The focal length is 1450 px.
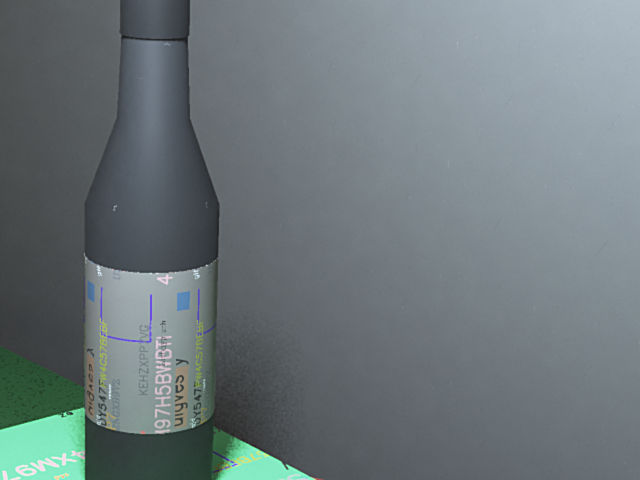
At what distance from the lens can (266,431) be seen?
3.263 ft

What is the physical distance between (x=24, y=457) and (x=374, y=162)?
0.29 m

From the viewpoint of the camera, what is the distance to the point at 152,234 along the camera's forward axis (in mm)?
621

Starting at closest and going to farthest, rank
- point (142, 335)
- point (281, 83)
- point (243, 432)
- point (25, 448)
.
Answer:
point (142, 335) < point (25, 448) < point (281, 83) < point (243, 432)

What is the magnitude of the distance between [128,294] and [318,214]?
0.31 metres

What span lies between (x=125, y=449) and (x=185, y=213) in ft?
0.37

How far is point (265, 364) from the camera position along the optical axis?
984mm

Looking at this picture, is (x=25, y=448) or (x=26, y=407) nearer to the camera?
(x=25, y=448)

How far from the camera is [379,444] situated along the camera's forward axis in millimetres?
917

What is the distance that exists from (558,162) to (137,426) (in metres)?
0.28

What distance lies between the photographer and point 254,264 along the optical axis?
975mm

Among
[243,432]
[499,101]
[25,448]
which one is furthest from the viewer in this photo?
[243,432]

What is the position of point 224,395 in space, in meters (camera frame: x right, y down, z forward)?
(-0.067, 0.109, 1.021)

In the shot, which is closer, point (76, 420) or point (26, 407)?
point (76, 420)

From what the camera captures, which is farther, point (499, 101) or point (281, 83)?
point (281, 83)

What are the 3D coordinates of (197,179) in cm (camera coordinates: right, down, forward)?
(-5.3, -2.6, 63.1)

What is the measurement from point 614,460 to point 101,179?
334mm

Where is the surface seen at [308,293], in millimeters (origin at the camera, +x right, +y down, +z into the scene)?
(-7, 35, 941)

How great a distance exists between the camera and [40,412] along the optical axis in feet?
3.19

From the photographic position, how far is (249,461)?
71.8 cm

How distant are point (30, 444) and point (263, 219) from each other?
28.4 cm

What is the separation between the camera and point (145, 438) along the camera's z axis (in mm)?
647

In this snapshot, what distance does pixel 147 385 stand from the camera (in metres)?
0.64
